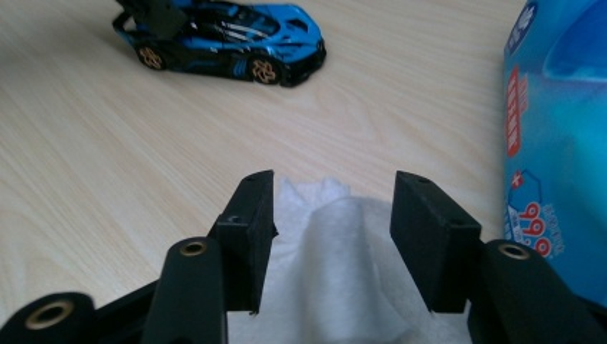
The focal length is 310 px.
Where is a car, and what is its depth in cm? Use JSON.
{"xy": [221, 39], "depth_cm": 21.1}
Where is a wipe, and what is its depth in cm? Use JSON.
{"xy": [337, 264], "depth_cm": 13.1}
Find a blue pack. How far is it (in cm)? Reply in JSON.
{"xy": [559, 151], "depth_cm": 10.6}
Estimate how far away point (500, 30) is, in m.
0.237
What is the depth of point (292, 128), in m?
0.188
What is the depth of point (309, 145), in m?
0.179
